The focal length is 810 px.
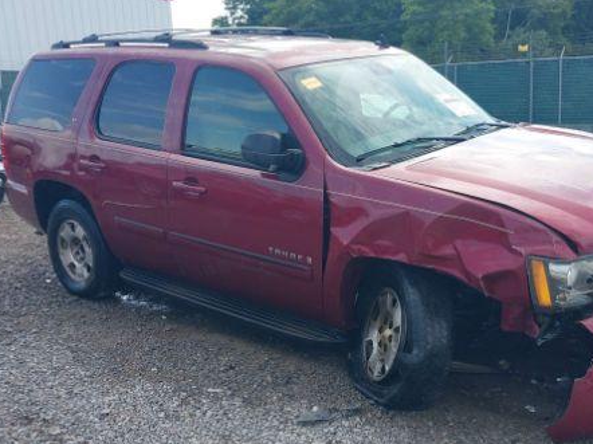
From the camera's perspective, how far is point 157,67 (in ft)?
18.0

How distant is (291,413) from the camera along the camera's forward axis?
416 centimetres

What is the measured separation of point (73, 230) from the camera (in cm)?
629

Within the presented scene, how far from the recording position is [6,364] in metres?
5.05

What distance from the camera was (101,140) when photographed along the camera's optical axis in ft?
18.9

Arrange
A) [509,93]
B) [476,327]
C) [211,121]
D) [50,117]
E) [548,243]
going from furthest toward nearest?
[509,93] > [50,117] > [211,121] > [476,327] > [548,243]

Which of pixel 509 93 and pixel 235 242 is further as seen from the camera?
pixel 509 93

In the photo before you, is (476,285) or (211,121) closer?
(476,285)

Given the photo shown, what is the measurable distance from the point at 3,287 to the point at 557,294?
16.2ft

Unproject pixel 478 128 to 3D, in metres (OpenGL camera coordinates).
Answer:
(1.14, 0.59, -5.03)

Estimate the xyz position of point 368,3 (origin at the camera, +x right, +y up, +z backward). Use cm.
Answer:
(563, 1705, -6376)

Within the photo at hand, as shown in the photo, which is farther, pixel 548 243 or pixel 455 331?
pixel 455 331

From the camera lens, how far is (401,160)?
4283 mm

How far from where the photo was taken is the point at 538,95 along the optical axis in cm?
1853

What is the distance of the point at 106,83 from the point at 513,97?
14.8 m

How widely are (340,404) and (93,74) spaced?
3185 millimetres

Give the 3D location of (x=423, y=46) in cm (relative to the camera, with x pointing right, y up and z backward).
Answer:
(789, 1092, -5045)

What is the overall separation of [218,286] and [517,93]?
15.3 meters

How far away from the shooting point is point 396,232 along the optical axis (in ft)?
12.9

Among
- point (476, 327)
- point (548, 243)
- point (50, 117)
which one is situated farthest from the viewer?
point (50, 117)

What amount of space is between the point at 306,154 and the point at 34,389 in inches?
79.8

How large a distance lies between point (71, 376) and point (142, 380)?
1.46 ft

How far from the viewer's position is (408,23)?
54054mm
